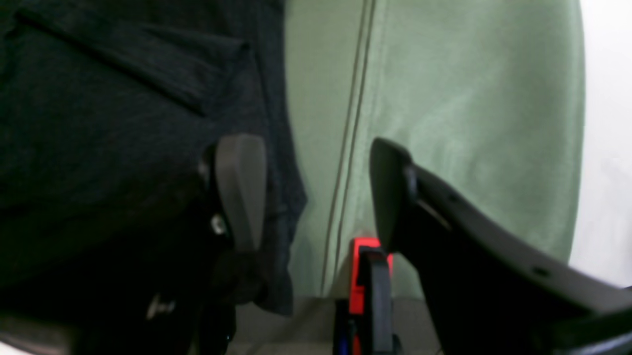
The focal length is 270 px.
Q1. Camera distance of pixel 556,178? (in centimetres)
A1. 20.4 centimetres

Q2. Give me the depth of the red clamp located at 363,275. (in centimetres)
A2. 18.4 centimetres

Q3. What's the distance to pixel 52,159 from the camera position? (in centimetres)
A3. 19.4 centimetres

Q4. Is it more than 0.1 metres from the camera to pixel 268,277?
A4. yes

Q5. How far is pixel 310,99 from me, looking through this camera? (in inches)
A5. 7.8 inches

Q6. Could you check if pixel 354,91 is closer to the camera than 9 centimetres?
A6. no

